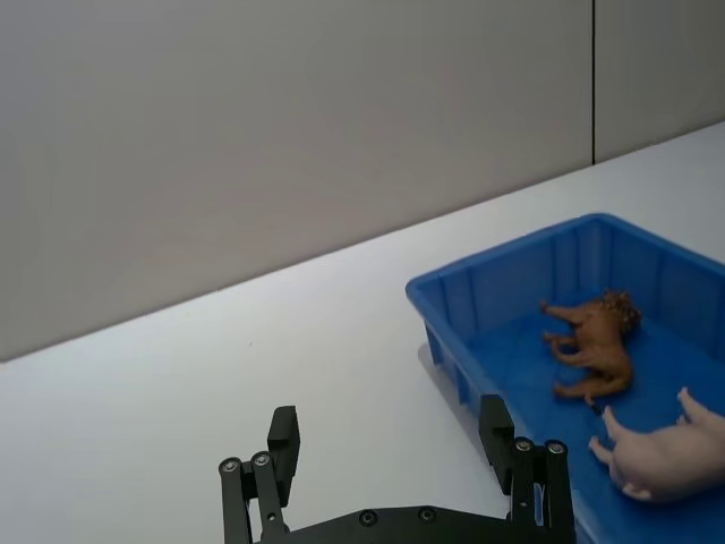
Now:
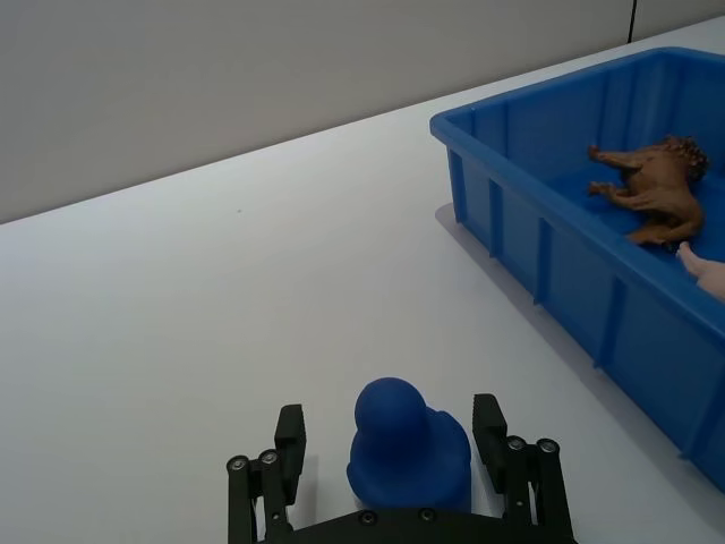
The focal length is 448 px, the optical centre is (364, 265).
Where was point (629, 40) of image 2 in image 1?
[593, 161]
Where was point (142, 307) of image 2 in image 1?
[168, 448]
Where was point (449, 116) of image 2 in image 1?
[420, 283]
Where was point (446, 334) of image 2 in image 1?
[421, 482]
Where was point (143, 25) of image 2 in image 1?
[171, 182]
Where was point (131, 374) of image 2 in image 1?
[160, 518]
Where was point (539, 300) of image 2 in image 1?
hidden
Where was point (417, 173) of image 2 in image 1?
[404, 309]
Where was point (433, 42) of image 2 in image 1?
[418, 176]
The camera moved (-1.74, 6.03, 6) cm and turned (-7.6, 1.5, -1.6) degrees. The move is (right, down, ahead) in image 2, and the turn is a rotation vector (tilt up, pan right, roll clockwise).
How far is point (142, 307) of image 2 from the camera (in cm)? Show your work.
In image 1: (168, 448)
Lens distortion: small
Corrected for the turn = (168, 448) rotated by (7.6, -1.5, 1.6) degrees = (159, 378)
Disparity in y = 378 - 307 = 71 px
Pixels from centre = 378 - 265 = 113 px
Depth = (focal length × move down - pixels from centre × move ahead) / disparity = (448 × 6.03 - 113 × 6) / 71 = (2701.44 - 678) / 71 = 2023.44 / 71 = 28.5 cm
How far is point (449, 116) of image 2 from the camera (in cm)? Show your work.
In image 1: (420, 283)
Lens distortion: small
Corrected for the turn = (420, 283) rotated by (7.6, -1.5, 1.6) degrees = (409, 225)
Disparity in y = 225 - 116 = 109 px
Pixels from centre = 225 - 265 = -40 px
Depth = (focal length × move down - pixels from centre × move ahead) / disparity = (448 × 6.03 - (-40) × 6) / 109 = (2701.44 - (-240)) / 109 = 2941.44 / 109 = 27.0 cm
